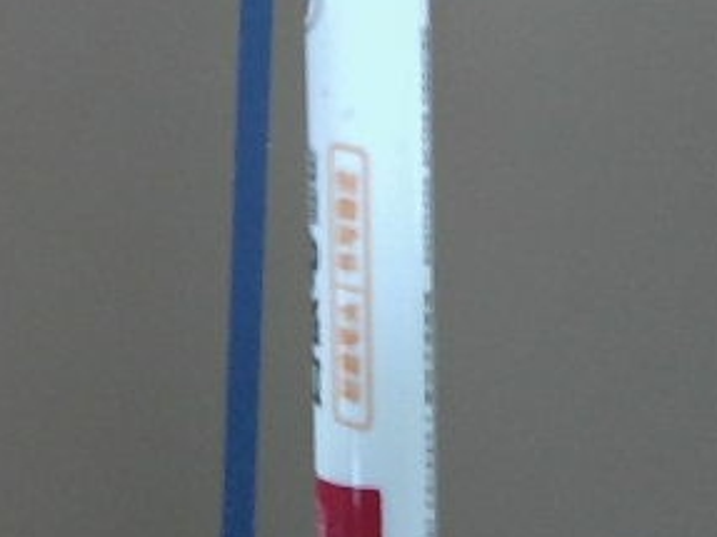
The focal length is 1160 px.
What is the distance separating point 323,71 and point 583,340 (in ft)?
0.837

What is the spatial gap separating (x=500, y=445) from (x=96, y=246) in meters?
0.138

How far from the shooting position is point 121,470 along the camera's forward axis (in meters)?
0.351

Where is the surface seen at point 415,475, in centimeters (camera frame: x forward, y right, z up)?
(13.2, 0.6, -2.3)

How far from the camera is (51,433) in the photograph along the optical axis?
0.348m

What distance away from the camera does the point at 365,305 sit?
129mm

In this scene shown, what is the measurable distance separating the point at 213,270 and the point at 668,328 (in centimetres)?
14.3

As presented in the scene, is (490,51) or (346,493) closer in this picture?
(346,493)

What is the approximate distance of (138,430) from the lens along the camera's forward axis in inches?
13.83

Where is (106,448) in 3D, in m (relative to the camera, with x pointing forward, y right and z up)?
(0.350, -0.076, -0.054)

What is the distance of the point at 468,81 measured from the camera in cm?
35.9

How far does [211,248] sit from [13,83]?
0.077 m

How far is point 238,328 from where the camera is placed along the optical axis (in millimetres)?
354

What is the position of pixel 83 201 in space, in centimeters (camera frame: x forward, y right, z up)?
(34.5, -8.3, 2.0)

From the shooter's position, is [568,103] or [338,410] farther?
[568,103]

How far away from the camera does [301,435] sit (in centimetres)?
35.8

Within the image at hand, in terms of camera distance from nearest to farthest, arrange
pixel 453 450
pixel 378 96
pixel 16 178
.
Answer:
1. pixel 378 96
2. pixel 16 178
3. pixel 453 450

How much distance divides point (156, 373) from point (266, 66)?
3.90 inches

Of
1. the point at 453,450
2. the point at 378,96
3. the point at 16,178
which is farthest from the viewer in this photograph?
the point at 453,450

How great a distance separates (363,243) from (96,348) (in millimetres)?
236

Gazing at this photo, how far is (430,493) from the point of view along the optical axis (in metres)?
0.135

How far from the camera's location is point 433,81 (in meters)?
0.358
